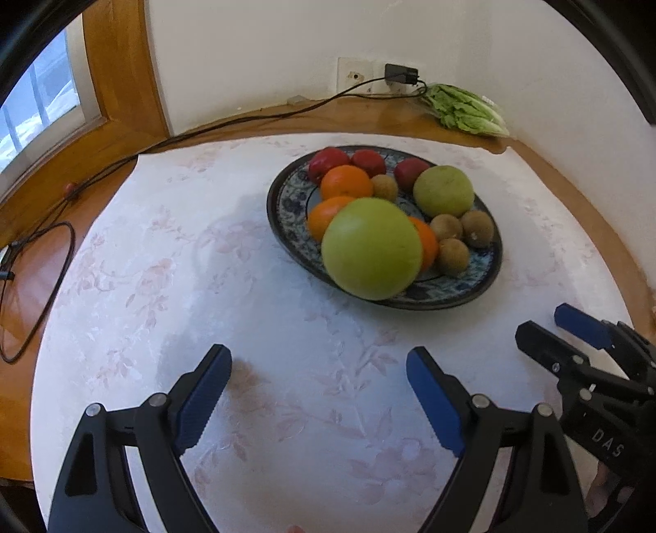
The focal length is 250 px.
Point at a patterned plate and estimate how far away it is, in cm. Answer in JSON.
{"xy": [292, 197], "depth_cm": 17.9}
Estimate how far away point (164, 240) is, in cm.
16.7
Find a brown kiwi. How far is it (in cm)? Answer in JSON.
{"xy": [477, 222], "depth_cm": 14.5}
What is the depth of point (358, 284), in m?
0.101
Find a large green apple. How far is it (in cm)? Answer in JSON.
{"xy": [372, 254], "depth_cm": 9.3}
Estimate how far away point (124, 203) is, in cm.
20.3
